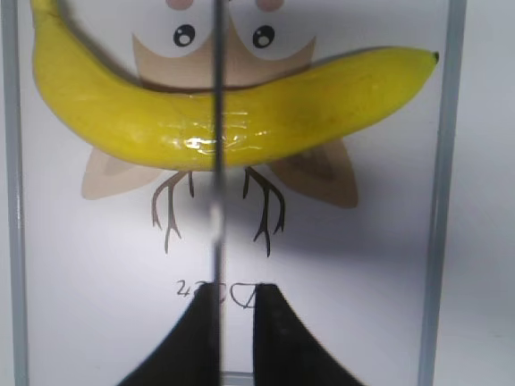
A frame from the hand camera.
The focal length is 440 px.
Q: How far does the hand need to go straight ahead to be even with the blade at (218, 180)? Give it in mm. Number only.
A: 113
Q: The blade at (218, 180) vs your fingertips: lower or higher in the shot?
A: higher
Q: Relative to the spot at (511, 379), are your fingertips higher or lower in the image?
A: higher
